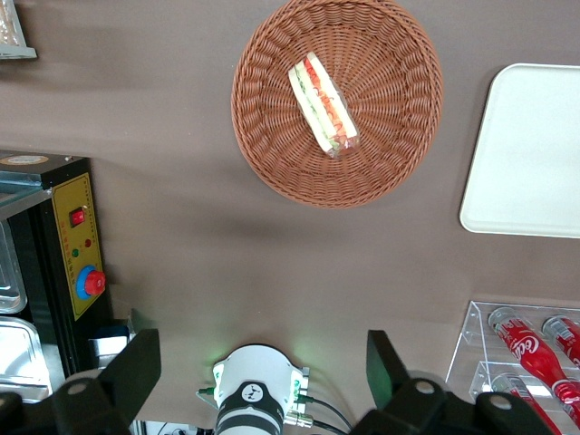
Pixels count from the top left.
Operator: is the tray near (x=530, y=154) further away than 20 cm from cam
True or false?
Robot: True.
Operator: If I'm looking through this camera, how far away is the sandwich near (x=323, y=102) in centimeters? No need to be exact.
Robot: 45
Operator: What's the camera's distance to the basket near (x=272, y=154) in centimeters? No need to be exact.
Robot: 55
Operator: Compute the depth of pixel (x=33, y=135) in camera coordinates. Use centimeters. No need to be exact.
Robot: 57
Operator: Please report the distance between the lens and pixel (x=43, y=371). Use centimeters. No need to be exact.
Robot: 60
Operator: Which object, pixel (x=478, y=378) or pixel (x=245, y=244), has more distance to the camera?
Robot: pixel (x=478, y=378)
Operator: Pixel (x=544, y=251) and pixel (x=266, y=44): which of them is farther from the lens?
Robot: pixel (x=544, y=251)
